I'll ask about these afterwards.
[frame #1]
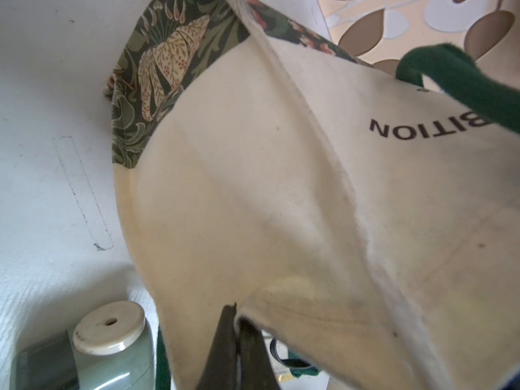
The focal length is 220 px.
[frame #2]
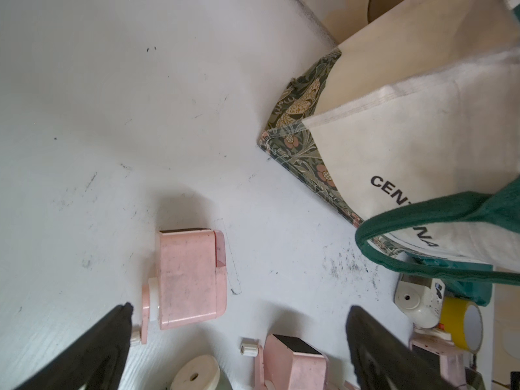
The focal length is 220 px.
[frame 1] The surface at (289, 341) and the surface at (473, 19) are 20.8 in apart.
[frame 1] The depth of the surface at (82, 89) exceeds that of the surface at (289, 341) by 2.8 in.
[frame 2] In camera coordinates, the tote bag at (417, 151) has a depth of 7.1 in.
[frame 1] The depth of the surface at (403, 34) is 16.5 in.
